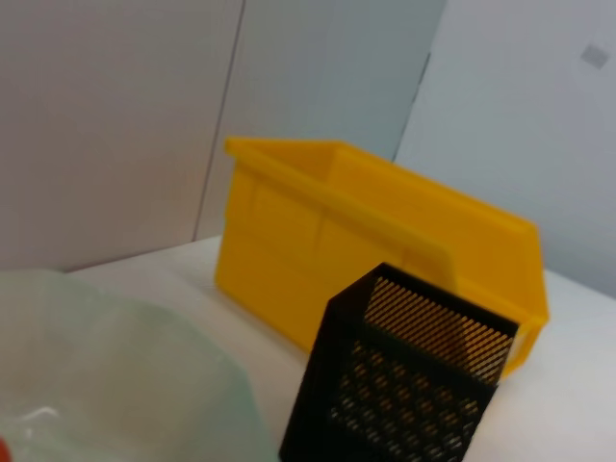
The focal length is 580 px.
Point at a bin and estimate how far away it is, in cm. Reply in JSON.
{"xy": [321, 211], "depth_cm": 37.1}
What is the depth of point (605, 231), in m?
0.79
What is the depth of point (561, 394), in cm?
45.8
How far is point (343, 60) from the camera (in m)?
0.62
